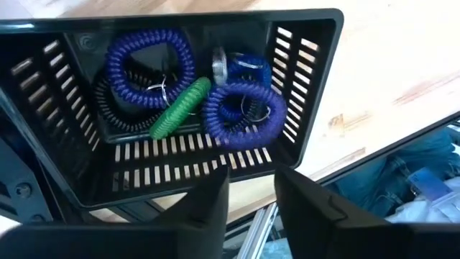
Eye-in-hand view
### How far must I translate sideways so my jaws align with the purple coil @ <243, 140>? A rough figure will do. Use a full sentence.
Lining my fingers up with the purple coil @ <243, 140> takes a sideways move of 2 millimeters left.

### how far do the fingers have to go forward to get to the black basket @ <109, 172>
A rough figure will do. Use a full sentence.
Depth-wise, along the approach, the black basket lies in front of the fingers by 45 millimeters.

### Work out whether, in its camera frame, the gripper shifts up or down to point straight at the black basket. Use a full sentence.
Per the wrist feed, pointing the jaws at the black basket needs a move down.

